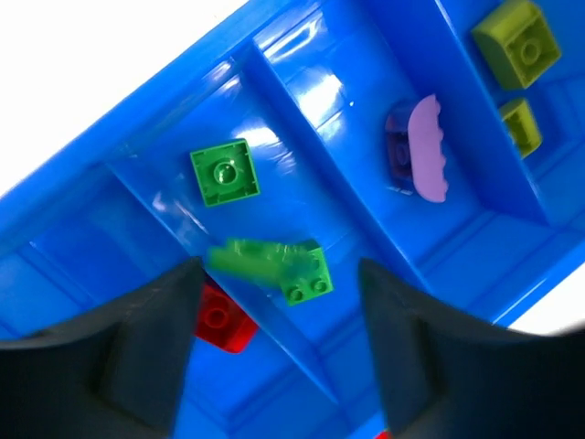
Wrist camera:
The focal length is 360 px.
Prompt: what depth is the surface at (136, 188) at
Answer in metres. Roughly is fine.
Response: 0.16

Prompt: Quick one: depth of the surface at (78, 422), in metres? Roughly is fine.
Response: 0.07

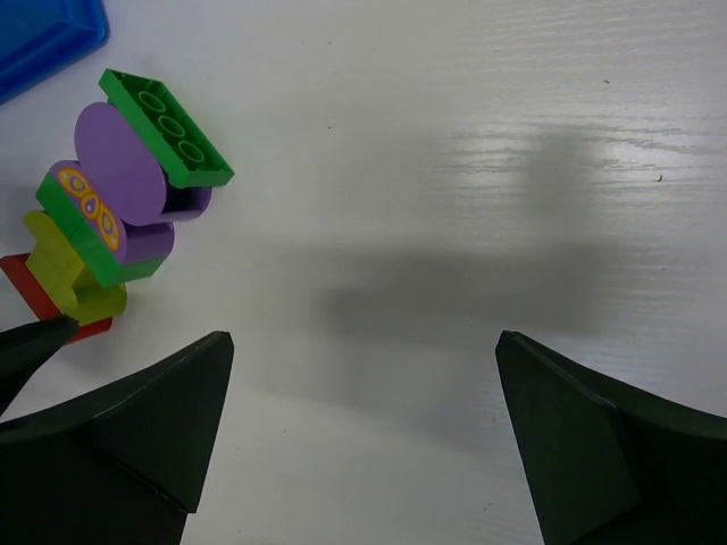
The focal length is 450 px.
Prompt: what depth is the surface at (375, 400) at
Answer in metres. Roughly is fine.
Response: 0.22

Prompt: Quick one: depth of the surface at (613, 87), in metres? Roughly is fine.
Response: 0.16

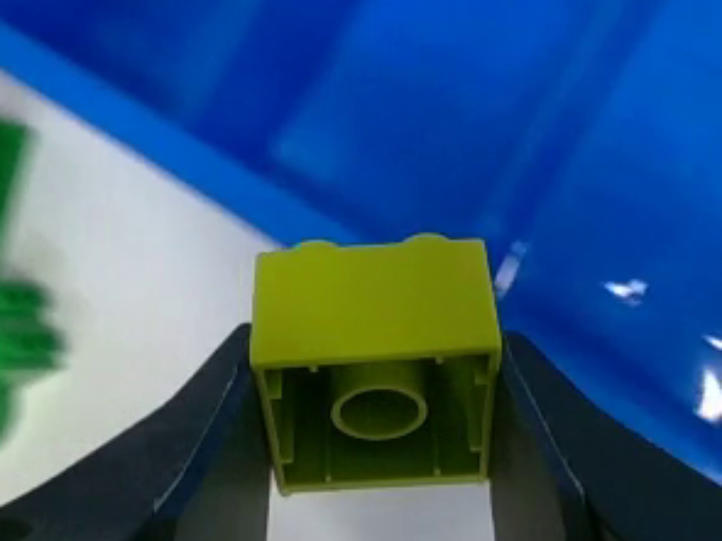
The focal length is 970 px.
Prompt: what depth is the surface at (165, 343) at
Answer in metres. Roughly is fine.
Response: 0.31

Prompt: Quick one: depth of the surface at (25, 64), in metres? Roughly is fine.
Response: 0.24

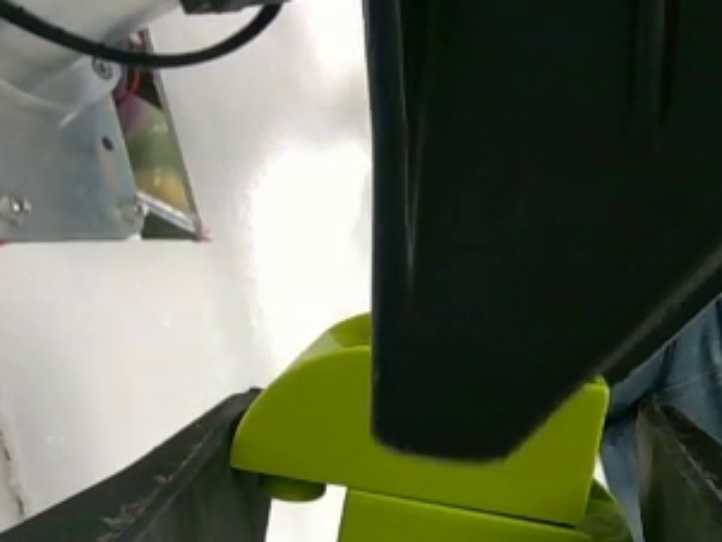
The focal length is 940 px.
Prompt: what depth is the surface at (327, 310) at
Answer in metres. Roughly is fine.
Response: 0.52

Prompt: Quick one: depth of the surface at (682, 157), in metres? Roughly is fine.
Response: 0.07

